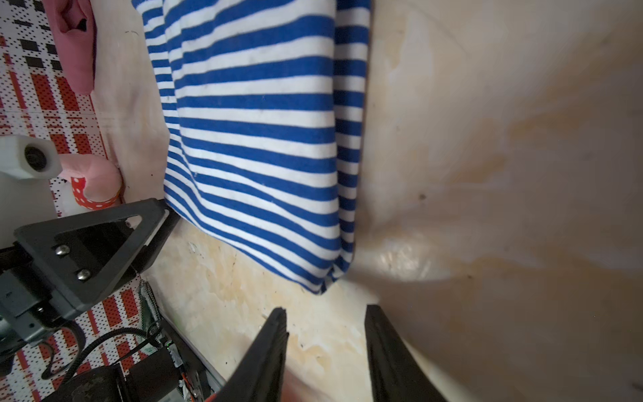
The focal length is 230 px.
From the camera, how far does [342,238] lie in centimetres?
9.9

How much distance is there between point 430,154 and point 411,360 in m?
0.06

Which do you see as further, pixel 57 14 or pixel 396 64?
pixel 57 14

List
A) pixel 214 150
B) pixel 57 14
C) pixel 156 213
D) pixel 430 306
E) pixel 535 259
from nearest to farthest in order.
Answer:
pixel 535 259, pixel 430 306, pixel 214 150, pixel 156 213, pixel 57 14

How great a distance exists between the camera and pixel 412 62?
72 mm

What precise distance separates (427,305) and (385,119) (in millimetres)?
67

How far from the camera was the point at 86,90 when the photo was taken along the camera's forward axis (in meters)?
0.42

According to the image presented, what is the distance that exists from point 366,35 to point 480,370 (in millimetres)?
114

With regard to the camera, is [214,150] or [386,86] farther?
[214,150]

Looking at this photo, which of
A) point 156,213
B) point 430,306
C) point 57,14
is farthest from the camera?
point 57,14

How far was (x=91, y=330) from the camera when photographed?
20.47 inches

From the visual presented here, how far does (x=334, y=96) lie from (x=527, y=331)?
93 mm

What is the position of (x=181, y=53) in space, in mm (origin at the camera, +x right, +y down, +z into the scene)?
(-71, -70, 115)

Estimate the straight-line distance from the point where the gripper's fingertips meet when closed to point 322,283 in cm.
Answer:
1.7

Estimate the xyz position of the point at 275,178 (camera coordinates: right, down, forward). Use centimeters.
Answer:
(-1.9, -0.8, 9.3)

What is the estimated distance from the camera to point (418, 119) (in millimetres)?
75

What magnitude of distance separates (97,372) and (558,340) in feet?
1.61

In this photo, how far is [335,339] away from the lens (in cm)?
12.2

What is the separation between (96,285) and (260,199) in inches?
6.63

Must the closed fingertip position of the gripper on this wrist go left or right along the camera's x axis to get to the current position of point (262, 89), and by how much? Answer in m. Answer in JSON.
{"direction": "left", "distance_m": 0.023}

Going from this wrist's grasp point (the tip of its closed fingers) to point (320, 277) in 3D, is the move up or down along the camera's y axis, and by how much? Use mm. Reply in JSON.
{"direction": "up", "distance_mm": 18}

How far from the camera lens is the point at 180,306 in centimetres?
33.6

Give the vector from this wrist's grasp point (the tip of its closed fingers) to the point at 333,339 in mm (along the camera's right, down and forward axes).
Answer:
(6, 22, 29)

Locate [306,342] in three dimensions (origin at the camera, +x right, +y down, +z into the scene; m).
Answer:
(-0.009, 0.084, 0.141)

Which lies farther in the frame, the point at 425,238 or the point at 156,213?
the point at 156,213

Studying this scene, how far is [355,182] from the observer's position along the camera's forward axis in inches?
3.61

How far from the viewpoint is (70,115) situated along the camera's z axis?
0.51 metres
